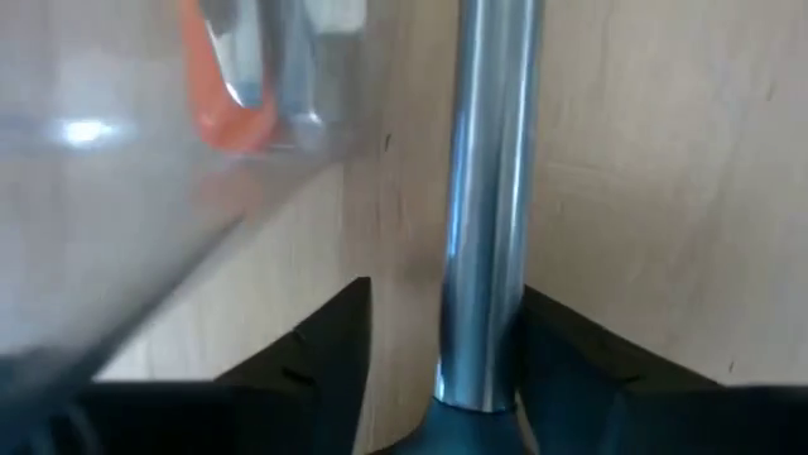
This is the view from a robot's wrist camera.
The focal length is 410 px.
Input: To center the steel handle on the gripper's axis, what sideways and vertical motion is required (m)?
Output: 0.006 m to the right, 0.031 m up
Input: Depth of the steel handle from the viewer (m)?
Output: 0.083 m
